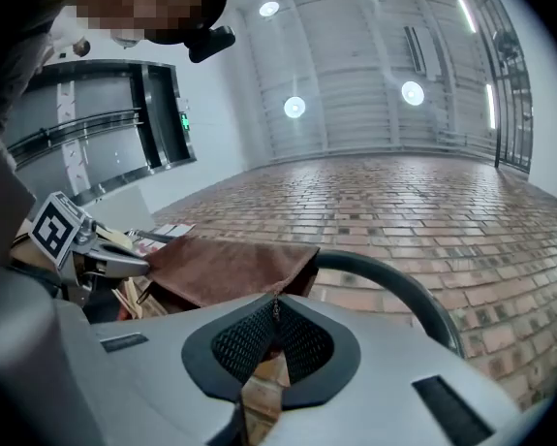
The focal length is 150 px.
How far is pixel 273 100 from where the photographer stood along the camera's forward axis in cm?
342.4

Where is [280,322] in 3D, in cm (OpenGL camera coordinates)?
(0.1, -7.7, -10.1)

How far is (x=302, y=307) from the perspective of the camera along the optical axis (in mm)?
90

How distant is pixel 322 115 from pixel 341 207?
3.82 meters

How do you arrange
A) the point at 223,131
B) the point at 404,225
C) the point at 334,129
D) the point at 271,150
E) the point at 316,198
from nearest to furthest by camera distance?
1. the point at 404,225
2. the point at 316,198
3. the point at 223,131
4. the point at 334,129
5. the point at 271,150

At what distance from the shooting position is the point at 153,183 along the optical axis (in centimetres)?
170.0

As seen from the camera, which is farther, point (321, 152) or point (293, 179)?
point (321, 152)

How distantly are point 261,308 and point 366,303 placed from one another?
31.0 cm

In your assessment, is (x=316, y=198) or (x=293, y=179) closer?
(x=316, y=198)

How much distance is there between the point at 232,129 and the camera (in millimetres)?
3082

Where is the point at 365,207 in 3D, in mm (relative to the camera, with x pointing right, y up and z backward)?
(445, 80, -675)

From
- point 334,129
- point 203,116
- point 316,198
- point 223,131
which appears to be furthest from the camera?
point 334,129

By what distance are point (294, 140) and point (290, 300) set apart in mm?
4439

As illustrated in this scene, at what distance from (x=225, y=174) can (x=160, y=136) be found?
1.52 meters

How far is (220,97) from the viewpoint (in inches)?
101.16

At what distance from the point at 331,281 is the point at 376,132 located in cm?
437.7

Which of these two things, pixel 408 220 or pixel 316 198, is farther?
pixel 316 198

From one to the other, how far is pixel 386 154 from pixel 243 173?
313.5 cm

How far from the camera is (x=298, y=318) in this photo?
84 mm

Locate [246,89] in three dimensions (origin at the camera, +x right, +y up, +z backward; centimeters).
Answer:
(-90.2, 373.1, -315.8)

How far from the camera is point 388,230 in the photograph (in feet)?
1.56

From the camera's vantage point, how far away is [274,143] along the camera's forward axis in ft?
13.19

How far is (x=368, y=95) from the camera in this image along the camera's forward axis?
102.67 inches
